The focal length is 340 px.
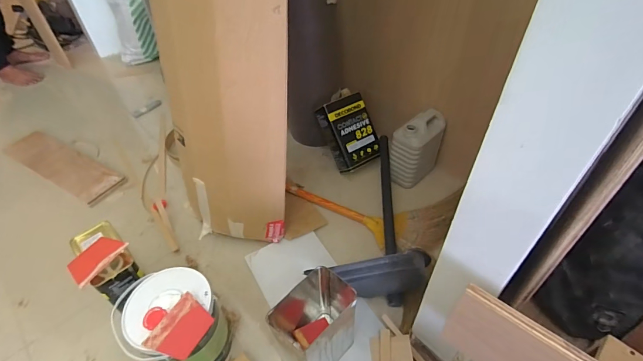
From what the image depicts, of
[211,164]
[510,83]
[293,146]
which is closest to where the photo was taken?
[510,83]

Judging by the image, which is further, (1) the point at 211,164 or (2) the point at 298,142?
(2) the point at 298,142

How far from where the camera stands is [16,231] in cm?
111.5

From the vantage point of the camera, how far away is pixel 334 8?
3.468 feet

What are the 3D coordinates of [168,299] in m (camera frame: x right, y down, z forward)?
(-0.315, 0.245, 0.709)

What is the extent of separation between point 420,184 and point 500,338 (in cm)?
68.6

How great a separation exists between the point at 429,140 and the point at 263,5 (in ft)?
2.18

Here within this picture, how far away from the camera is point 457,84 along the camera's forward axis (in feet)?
3.39

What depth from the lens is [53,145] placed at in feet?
4.72

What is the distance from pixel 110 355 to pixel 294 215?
58.7cm

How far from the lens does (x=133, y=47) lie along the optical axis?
1886 millimetres

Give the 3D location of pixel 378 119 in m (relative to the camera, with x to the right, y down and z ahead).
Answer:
(0.234, -0.253, 1.421)

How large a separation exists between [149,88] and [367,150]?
1.42 m

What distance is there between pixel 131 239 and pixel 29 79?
4.774ft

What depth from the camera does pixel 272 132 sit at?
82.6 cm

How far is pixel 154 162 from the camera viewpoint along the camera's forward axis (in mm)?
1345

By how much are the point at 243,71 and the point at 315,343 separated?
56.8cm

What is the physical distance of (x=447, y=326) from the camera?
0.63m

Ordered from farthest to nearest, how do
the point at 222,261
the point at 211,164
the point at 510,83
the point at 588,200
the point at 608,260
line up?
the point at 222,261 > the point at 211,164 > the point at 608,260 > the point at 588,200 > the point at 510,83

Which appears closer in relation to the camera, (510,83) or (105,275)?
(510,83)

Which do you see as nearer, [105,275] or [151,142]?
[105,275]

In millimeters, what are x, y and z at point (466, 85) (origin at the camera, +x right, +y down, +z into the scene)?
(422, -276, 1003)

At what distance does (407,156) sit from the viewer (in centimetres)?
110.0
